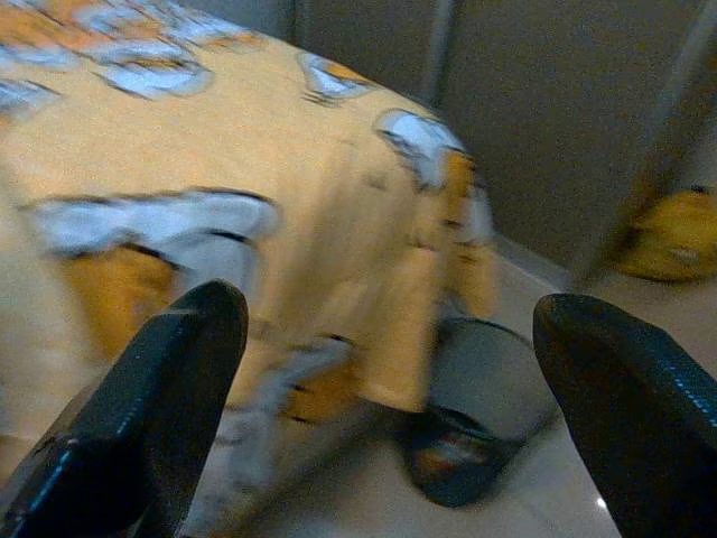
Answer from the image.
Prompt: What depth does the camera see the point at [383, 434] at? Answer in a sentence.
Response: The distance between the lens and the point at [383, 434] is 92.1 cm.

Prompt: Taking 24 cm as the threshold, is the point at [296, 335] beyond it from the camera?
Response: Yes.

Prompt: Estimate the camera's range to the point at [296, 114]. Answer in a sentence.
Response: From the look of it, the point at [296, 114] is 50.4 cm from the camera.

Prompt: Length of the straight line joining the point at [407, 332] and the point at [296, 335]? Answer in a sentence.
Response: The distance of the point at [407, 332] from the point at [296, 335] is about 19.8 cm.

